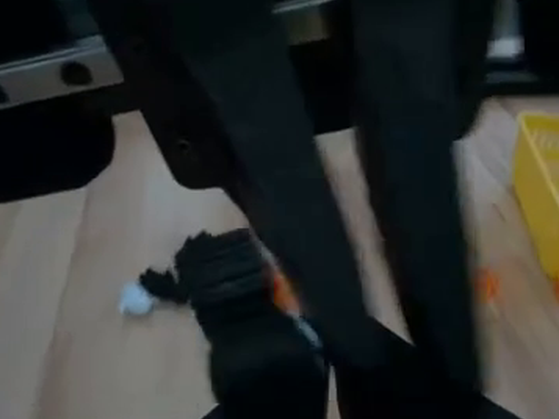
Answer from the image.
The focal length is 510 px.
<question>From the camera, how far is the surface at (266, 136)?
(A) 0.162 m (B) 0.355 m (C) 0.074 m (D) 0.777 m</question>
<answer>C</answer>
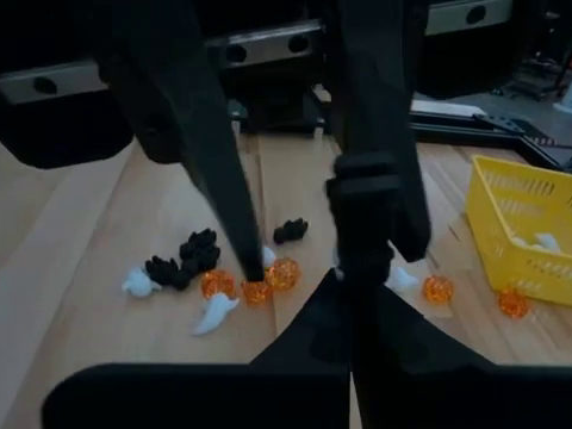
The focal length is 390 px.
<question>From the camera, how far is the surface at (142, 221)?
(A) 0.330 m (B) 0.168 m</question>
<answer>A</answer>
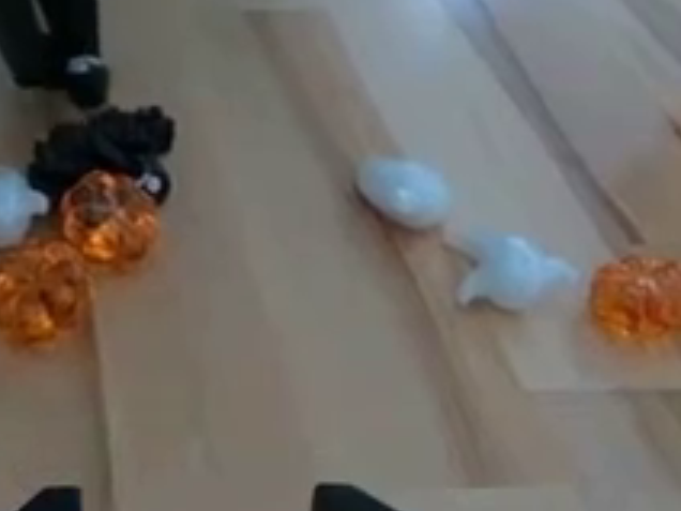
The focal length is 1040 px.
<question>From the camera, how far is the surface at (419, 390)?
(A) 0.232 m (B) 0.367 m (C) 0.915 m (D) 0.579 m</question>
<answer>A</answer>
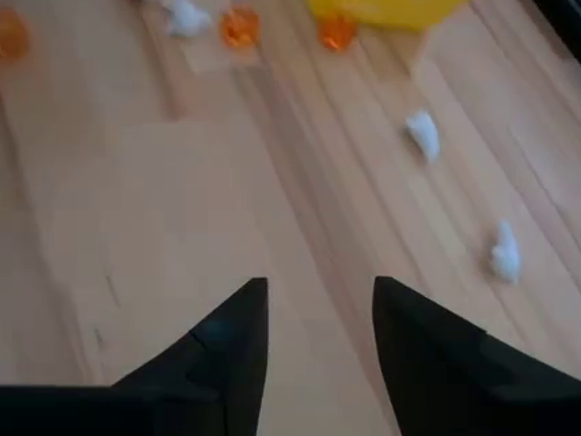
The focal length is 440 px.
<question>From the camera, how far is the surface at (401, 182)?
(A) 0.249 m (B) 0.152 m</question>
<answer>A</answer>
